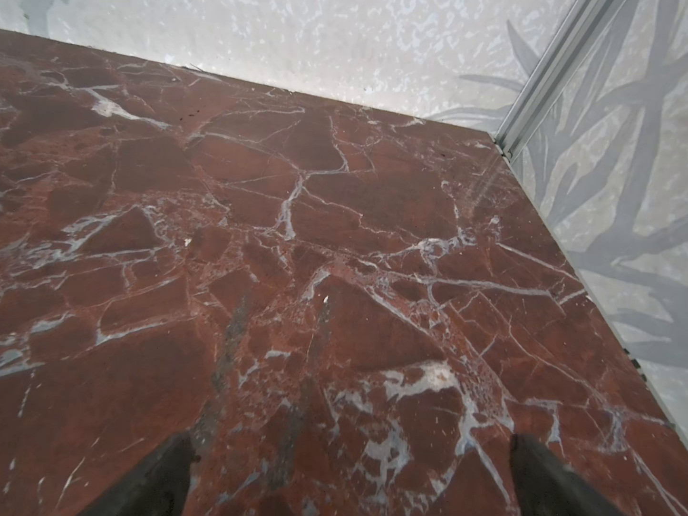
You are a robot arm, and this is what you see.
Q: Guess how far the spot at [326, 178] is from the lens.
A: roughly 30.3 cm
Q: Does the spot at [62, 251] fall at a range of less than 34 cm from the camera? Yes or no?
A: yes
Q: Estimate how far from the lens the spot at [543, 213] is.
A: roughly 44.3 cm
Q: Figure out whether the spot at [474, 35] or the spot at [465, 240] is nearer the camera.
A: the spot at [465, 240]
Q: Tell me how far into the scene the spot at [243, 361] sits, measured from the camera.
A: roughly 18.3 cm
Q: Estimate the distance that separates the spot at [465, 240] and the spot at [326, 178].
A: roughly 14.0 cm
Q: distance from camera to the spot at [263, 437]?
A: roughly 16.2 cm
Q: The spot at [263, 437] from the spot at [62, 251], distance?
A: roughly 16.2 cm
